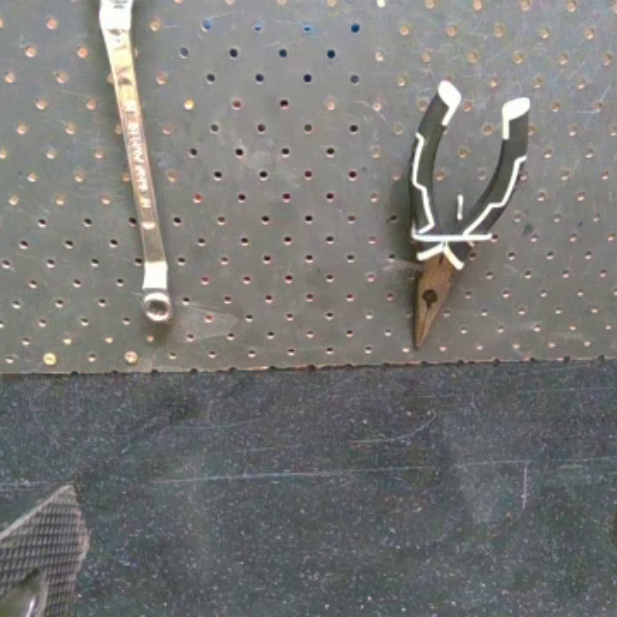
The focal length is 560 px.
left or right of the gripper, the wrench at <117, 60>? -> left
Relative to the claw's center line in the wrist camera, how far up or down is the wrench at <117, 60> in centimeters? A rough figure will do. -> up: 6 centimeters
